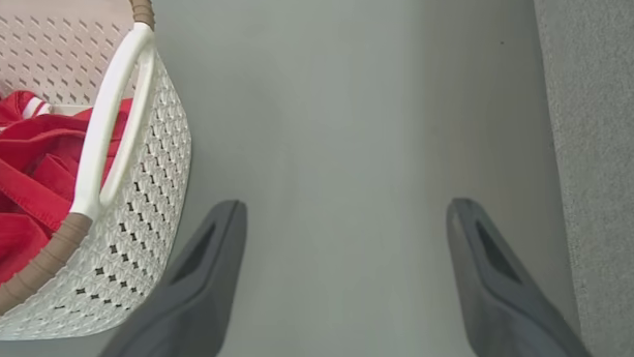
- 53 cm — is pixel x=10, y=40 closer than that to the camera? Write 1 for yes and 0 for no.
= 1
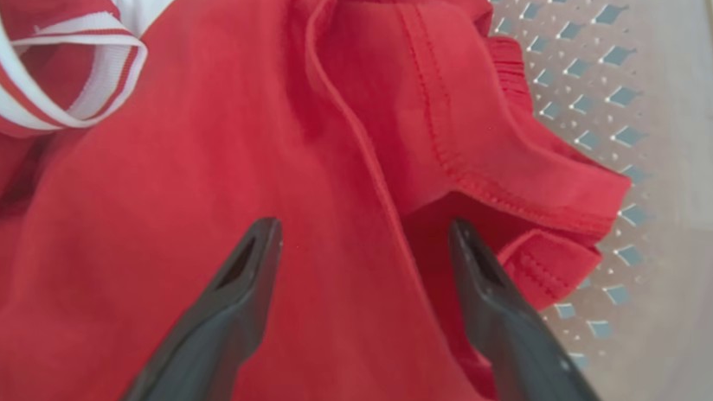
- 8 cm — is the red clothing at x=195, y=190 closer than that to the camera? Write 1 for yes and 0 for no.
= 0
